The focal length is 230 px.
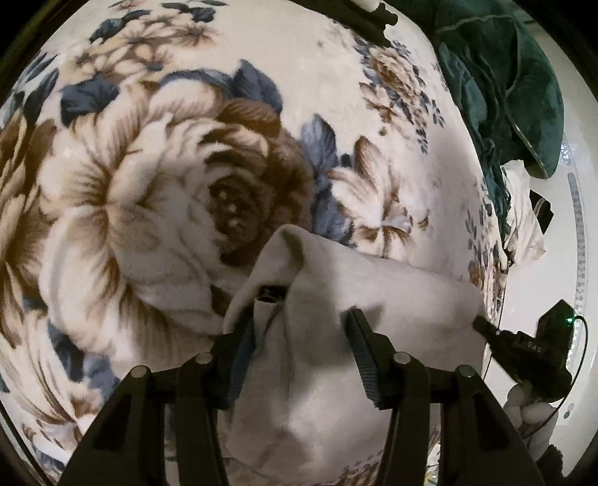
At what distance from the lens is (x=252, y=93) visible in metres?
0.121

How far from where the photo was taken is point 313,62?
142mm

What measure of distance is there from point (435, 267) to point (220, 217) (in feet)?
0.707

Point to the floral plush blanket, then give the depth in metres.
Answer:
(150, 180), 0.094 metres

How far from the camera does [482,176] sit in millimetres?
324

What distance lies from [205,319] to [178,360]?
0.095 ft

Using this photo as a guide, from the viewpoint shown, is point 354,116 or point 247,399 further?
point 354,116

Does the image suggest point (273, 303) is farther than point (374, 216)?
No

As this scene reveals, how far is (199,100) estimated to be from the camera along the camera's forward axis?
0.104 meters

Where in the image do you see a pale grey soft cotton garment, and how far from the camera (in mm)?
(336,299), 117 mm

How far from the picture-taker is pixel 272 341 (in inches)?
4.34

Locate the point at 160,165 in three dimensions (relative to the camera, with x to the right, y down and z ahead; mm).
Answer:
(-73, -44, 97)

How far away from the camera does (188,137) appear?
0.103 metres

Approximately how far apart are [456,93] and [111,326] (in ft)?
1.746

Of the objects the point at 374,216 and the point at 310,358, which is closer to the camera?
the point at 310,358

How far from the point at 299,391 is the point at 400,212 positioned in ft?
0.529

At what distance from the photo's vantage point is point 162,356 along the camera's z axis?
9.6 centimetres

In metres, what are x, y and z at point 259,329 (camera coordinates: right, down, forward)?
(-0.021, 0.038, 0.107)

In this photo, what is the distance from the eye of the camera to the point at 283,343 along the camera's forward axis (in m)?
0.111
